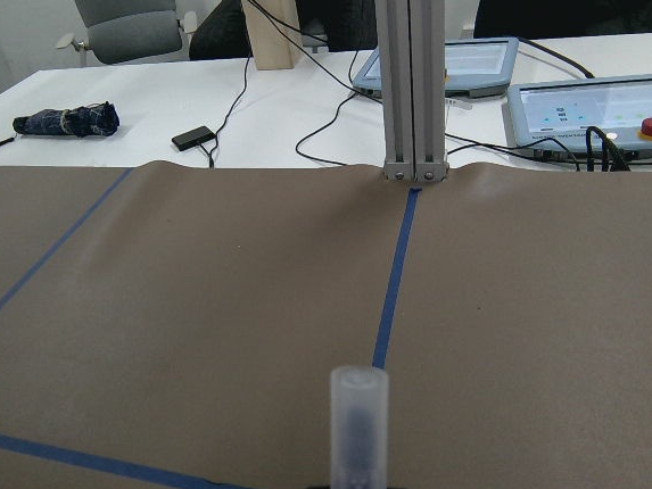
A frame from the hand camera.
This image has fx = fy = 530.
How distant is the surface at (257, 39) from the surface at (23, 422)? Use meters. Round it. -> 0.99 meters
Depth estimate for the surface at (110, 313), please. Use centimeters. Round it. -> 50 centimeters
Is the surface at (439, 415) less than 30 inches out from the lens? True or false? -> true
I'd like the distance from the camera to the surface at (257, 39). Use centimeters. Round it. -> 119 centimeters
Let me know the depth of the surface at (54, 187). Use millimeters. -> 718 millimeters
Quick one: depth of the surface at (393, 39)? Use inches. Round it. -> 20 inches
